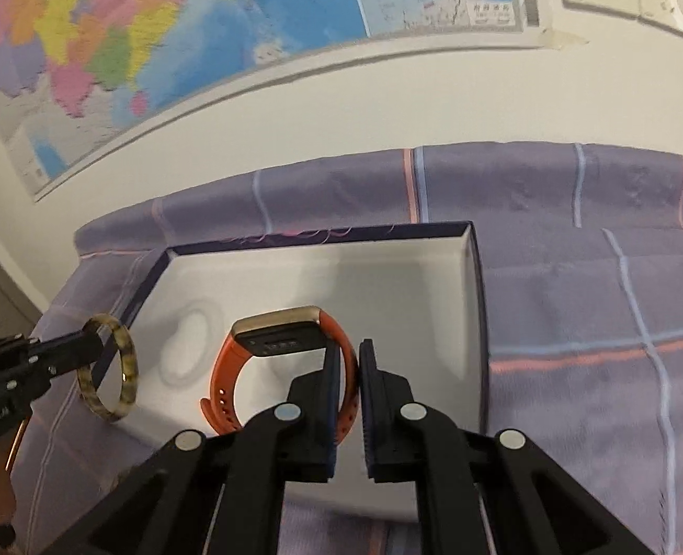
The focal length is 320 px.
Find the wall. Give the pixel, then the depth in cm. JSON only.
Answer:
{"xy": [292, 110], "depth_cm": 28.4}

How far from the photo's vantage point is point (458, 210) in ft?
0.96

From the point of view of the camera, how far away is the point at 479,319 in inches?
6.88

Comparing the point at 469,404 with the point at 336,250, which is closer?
the point at 469,404

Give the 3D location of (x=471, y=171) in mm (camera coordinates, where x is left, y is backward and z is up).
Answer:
(-119, -267, 96)

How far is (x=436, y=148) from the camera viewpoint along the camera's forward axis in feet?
0.90

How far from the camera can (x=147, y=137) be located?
0.33m

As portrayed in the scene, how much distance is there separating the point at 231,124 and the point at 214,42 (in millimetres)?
96

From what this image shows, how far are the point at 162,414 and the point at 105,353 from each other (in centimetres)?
8.8

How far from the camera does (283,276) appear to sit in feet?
0.88

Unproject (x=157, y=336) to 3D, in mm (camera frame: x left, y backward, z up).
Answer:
(174, -266, -56)

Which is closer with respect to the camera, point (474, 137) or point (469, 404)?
point (469, 404)

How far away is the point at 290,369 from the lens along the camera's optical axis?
208 mm

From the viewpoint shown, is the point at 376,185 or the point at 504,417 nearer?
the point at 504,417

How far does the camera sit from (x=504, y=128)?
25.0cm

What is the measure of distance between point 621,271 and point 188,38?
0.44 meters

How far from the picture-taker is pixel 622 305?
16.0 centimetres

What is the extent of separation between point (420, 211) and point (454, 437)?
268 mm

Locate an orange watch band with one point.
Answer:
(224, 376)
